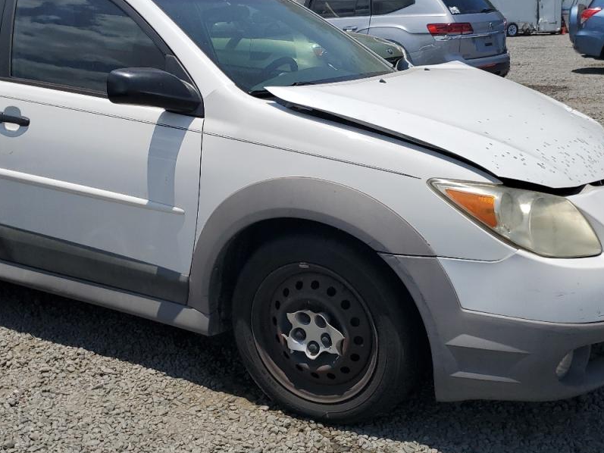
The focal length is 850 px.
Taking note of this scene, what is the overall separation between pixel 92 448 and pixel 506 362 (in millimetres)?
1539

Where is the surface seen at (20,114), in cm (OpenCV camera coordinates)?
(-127, -50, 374)

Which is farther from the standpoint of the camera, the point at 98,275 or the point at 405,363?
the point at 98,275

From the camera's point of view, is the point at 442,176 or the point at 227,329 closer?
the point at 442,176

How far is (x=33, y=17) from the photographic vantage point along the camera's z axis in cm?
386

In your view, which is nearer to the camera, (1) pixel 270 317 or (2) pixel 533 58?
(1) pixel 270 317

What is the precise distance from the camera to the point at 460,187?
2946 millimetres

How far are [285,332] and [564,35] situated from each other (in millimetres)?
31379

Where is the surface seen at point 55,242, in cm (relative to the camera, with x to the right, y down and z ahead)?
(-111, 7, 376)

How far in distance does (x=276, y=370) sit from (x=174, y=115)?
110 centimetres

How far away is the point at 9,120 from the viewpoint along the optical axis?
3.76 meters

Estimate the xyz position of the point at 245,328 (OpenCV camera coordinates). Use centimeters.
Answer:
(-22, 41, 338)

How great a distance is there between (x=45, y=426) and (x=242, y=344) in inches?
33.2

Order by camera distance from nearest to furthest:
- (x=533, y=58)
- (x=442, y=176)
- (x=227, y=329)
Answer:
(x=442, y=176)
(x=227, y=329)
(x=533, y=58)

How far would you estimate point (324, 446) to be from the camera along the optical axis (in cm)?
320

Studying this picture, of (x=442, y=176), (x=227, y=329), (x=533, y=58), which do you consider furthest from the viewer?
(x=533, y=58)

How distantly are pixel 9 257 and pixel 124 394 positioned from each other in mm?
917

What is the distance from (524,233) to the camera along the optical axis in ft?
9.64

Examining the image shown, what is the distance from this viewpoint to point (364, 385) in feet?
10.5

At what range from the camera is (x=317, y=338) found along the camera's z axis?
3.24m

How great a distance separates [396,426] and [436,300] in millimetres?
658

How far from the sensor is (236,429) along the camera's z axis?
131 inches

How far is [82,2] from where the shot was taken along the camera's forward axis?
12.3 feet
